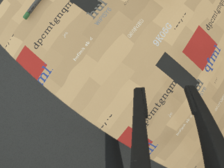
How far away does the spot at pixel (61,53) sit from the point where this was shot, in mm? 179 mm
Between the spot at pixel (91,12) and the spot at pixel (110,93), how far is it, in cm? 10.3 cm
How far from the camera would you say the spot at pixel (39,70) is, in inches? 7.1 in
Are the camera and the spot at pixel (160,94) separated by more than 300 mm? Nope
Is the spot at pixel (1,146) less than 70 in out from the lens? Yep
